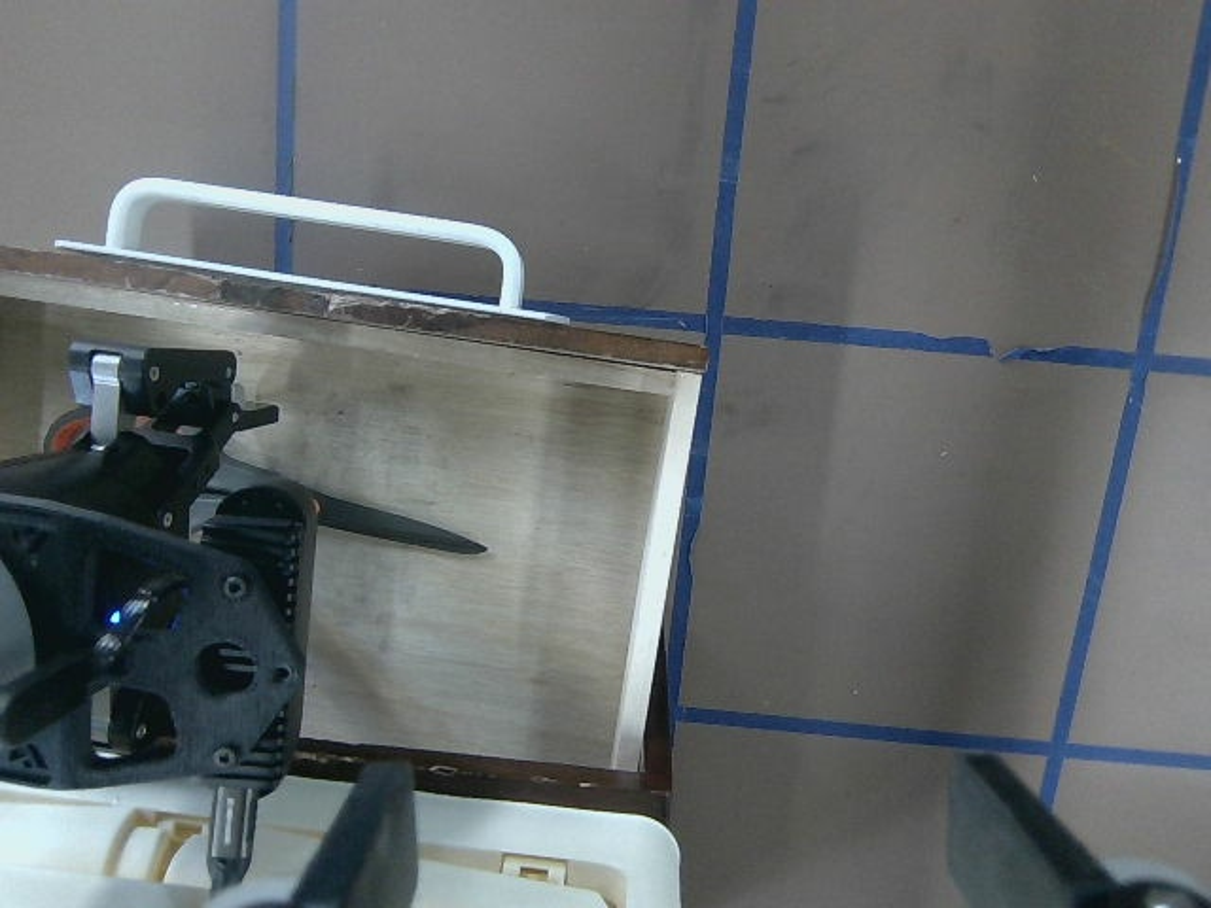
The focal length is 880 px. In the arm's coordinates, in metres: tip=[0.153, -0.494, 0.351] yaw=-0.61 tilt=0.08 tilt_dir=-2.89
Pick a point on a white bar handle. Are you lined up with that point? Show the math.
White bar handle: pixel (144, 193)
Going straight down, the gripper lands at: (665, 520)
Offset right in the image ≈ -0.205 m
Offset up in the image ≈ 0.134 m
Image right, in the arm's axes = (cos(yaw), sin(yaw)) = (cos(-0.61), sin(-0.61)) = (0.820, -0.573)
Image up, in the arm's axes = (-sin(yaw), cos(yaw)) = (0.573, 0.820)
Move = offset right × image right + offset up × image up = -0.205 × (0.820, -0.573) + 0.134 × (0.573, 0.820) = (-0.091, 0.227) m
Goal = tip + move = (0.153, -0.494) + (-0.091, 0.227) = (0.062, -0.267) m
Length of the move = √((-0.091)² + 0.227²) = 0.245 m
Lined up (within 0.02 m)? 0.245 ≥ 0.02, so no
